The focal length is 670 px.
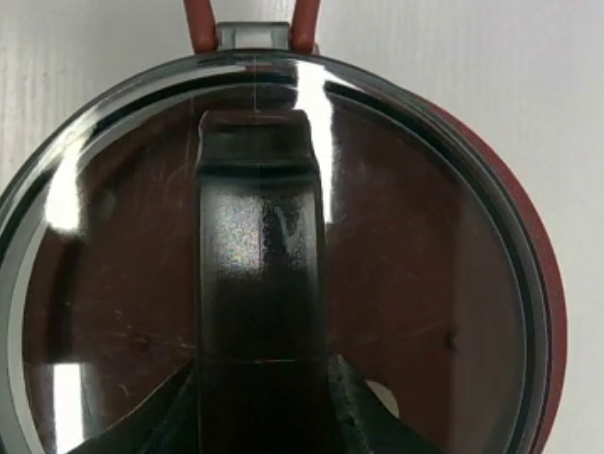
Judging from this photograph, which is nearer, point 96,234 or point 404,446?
point 404,446

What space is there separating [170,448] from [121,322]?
76 mm

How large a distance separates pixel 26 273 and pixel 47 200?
1.8 centimetres

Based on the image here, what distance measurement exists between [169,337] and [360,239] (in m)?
0.053

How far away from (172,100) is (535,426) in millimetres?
119

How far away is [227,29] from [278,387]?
0.288ft

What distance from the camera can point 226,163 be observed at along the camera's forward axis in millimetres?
129

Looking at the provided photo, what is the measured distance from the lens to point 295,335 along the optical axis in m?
0.121

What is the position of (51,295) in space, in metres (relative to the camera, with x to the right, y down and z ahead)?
(-0.061, 0.017, 0.160)

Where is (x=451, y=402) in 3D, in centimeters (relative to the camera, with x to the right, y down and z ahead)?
(3.8, 4.5, 16.6)

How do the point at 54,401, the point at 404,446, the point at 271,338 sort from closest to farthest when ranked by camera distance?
the point at 404,446, the point at 271,338, the point at 54,401

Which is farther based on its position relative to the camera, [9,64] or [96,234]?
[9,64]

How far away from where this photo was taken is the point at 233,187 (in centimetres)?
12.6

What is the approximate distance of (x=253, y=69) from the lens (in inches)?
6.25

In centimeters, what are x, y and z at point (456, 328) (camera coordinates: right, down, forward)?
(3.9, 2.6, 16.5)

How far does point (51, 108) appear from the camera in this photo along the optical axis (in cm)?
33.3

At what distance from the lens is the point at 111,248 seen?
0.161m

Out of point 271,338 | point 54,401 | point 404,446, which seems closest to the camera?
point 404,446

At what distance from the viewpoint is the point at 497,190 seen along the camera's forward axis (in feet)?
0.535

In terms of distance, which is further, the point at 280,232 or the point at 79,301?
the point at 79,301

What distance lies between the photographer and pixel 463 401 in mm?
165

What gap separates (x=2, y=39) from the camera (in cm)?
33.3

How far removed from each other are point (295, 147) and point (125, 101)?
0.047m
